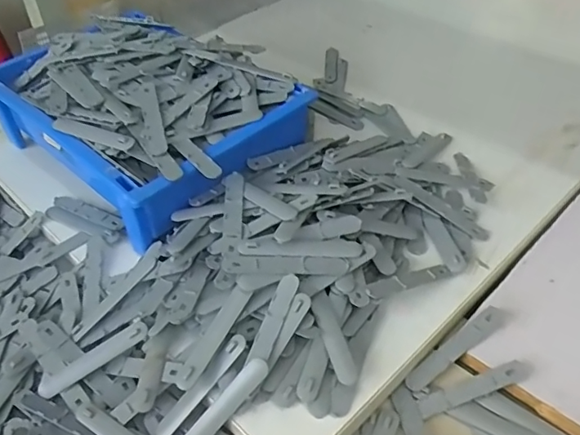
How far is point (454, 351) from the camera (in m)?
0.412
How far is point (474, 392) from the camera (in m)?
0.389
